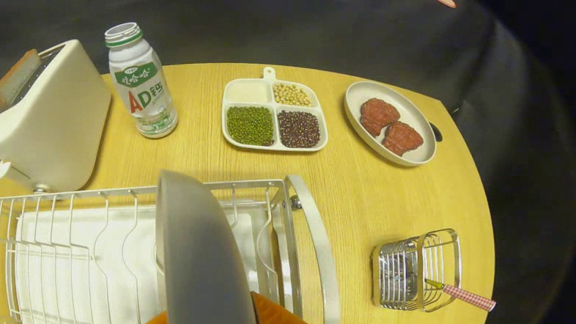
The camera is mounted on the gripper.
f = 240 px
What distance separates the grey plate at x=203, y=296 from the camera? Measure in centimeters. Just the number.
6.3
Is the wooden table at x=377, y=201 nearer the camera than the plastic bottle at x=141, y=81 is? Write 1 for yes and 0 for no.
0
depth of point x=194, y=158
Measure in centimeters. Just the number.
30.9
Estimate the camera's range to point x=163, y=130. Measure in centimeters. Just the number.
30.2
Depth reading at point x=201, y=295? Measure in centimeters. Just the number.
6.3
